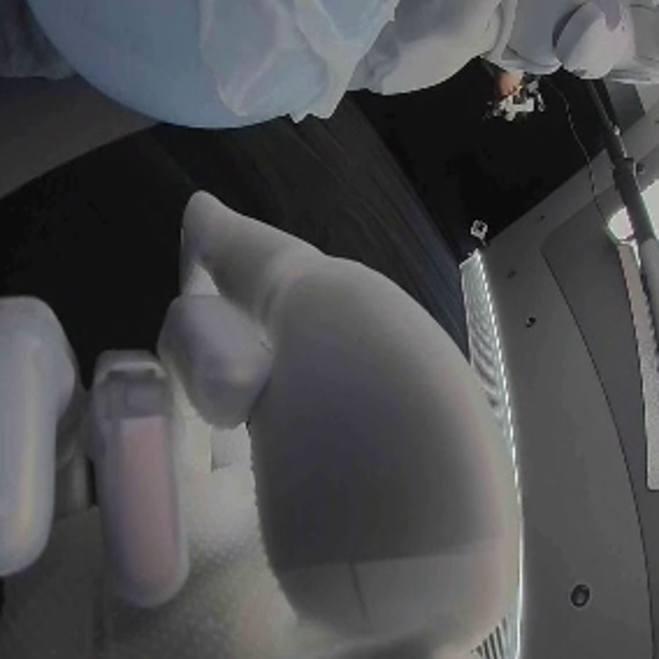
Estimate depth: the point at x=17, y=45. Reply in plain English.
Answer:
In camera coordinates, the point at x=17, y=45 has a depth of 9.6 centimetres.
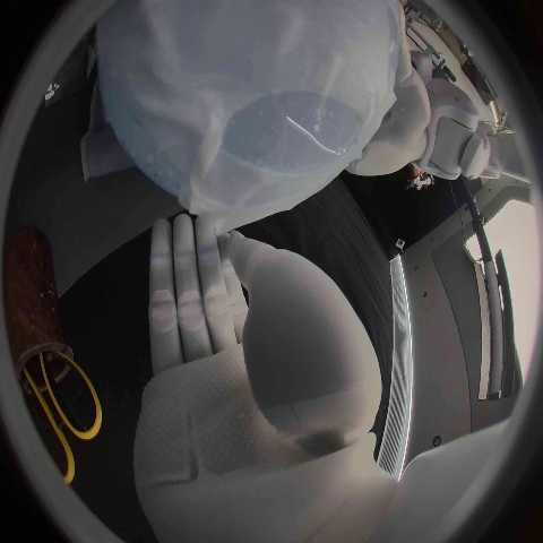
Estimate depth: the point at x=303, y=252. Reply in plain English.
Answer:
In camera coordinates, the point at x=303, y=252 has a depth of 89.9 centimetres.
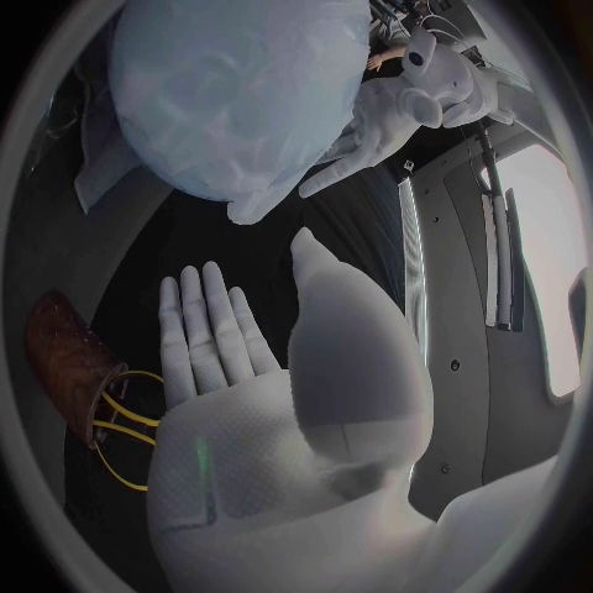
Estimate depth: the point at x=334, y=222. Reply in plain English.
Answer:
In camera coordinates, the point at x=334, y=222 has a depth of 94.3 centimetres.
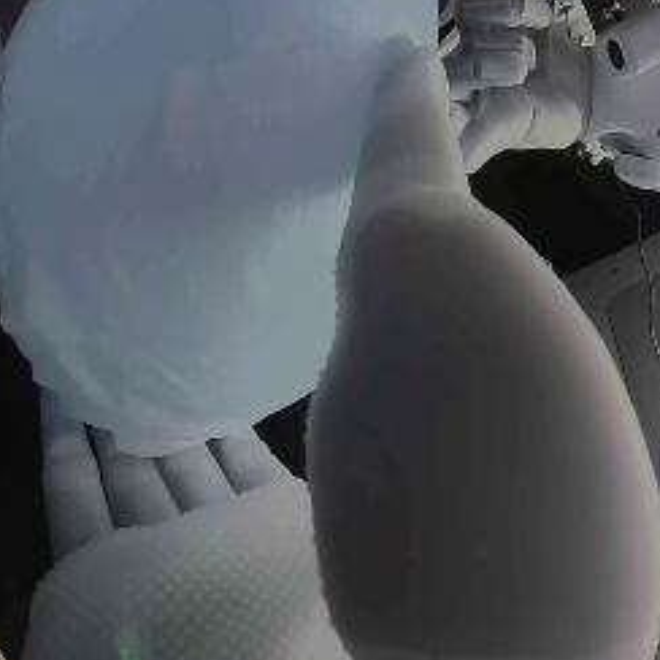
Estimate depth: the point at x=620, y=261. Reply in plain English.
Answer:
In camera coordinates, the point at x=620, y=261 has a depth of 205.2 centimetres.
